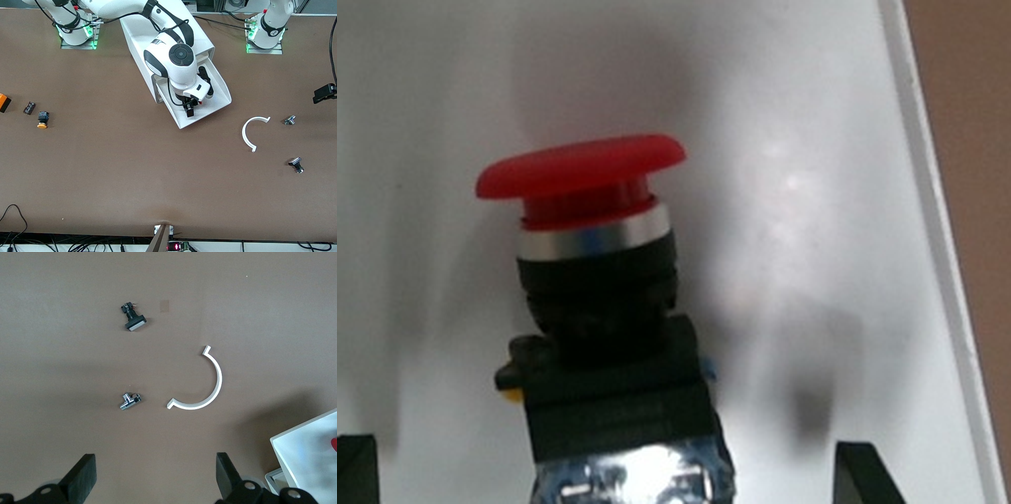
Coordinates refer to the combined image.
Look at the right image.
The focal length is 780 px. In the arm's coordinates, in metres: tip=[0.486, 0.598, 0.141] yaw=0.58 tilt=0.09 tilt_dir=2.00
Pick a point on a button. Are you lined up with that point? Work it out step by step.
Button: at (600, 356)
Going straight down, the gripper lands at: (613, 460)
Gap right in the image: about -0.001 m
Gap up in the image: about 0.028 m
Image right, in the arm's axes = (cos(yaw), sin(yaw)) = (cos(0.58), sin(0.58)) = (0.836, 0.548)
Image up, in the arm's axes = (-sin(yaw), cos(yaw)) = (-0.548, 0.836)
Move = gap right * image right + gap up * image up = -0.001 * (0.836, 0.548) + 0.028 * (-0.548, 0.836) = (-0.016, 0.023) m
Target = tip + move = (0.486, 0.598) + (-0.016, 0.023) = (0.470, 0.621) m
Distance to move = sqrt((-0.016)^2 + 0.023^2) = 0.028 m
Lined up (within 0.02 m)? 0.028 >= 0.02, so no
